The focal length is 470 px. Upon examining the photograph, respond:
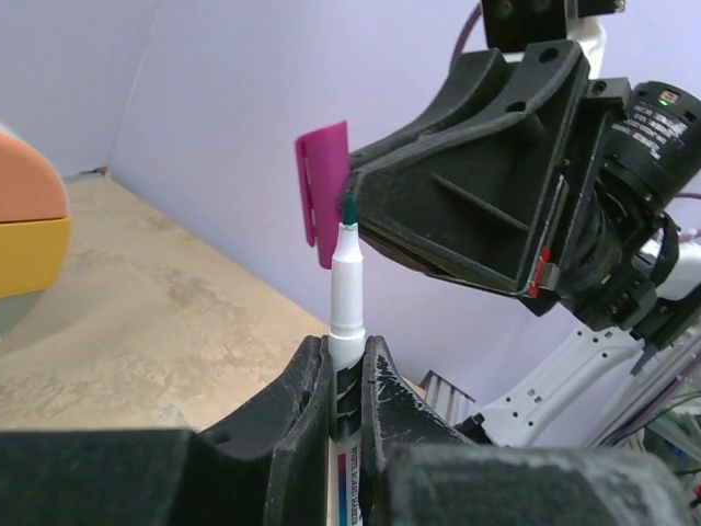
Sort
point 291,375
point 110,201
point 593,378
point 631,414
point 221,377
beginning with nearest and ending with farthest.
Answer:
point 291,375 < point 593,378 < point 221,377 < point 631,414 < point 110,201

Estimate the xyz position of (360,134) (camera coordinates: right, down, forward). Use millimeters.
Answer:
(18, -209, 770)

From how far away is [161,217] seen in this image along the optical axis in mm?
861

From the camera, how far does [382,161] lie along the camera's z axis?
0.138 m

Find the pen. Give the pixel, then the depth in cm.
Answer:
(346, 287), 11.8 cm

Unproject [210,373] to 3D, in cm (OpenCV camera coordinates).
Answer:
(-17.8, 14.1, 61.2)

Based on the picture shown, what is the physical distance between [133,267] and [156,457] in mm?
743

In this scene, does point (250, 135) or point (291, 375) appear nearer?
point (291, 375)

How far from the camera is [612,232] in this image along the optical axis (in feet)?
0.827

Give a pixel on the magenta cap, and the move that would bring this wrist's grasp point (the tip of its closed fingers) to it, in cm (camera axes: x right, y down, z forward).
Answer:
(323,189), offset (-0.8, -4.5, -2.0)

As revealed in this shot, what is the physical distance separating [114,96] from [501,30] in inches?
31.92

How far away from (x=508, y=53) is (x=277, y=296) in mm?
665

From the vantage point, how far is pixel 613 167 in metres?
0.233

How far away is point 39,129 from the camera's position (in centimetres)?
74.6

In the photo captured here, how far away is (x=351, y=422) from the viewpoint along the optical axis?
0.120 metres

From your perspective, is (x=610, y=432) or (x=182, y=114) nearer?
(x=610, y=432)

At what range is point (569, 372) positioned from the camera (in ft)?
1.638

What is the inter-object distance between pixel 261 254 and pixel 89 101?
0.378 metres

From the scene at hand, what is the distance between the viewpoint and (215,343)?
662mm
